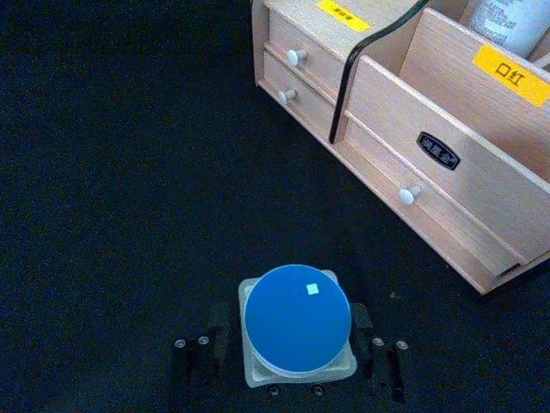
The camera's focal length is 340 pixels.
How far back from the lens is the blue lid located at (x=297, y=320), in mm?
164 millimetres.
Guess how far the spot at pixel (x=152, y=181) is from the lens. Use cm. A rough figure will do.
28 centimetres.
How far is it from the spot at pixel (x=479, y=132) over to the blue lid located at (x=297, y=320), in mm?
191 millimetres.
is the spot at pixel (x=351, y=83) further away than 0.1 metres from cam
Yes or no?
Yes.
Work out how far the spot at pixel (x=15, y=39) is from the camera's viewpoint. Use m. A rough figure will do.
0.37 metres.
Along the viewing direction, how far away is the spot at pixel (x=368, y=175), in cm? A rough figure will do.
28 centimetres.
